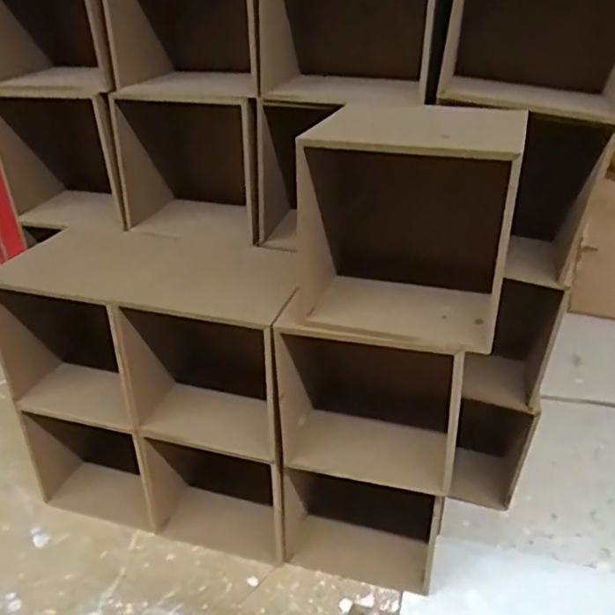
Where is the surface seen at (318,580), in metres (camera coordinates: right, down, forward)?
(0.009, 0.212, 0.467)

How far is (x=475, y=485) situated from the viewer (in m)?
0.549

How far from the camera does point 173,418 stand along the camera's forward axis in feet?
1.501

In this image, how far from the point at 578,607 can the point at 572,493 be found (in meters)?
0.127

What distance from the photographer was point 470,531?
1.664 ft

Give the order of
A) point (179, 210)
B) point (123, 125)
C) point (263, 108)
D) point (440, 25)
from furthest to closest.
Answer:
point (179, 210) → point (123, 125) → point (263, 108) → point (440, 25)

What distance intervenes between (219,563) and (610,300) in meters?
0.659

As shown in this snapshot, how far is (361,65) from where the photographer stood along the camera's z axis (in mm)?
495

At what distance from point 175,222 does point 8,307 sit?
148mm

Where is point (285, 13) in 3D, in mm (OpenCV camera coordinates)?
(-16, -209, 428)

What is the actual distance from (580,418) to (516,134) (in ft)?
1.272

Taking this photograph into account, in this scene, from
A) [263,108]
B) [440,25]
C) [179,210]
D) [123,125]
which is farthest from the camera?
[179,210]

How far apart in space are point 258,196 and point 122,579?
313 mm

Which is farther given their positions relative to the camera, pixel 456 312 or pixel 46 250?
pixel 46 250

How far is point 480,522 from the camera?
51.7cm

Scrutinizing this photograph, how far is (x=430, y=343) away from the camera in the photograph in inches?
13.31

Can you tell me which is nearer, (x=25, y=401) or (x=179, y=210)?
(x=25, y=401)

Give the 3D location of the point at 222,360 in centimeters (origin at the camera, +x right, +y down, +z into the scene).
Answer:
(-7.2, 4.5, 50.8)

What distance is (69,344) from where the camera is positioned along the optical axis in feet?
1.600

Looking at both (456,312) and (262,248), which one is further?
(262,248)

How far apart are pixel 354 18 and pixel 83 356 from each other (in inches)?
13.74

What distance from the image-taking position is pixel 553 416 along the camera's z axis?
637 millimetres

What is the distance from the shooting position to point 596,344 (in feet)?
2.439
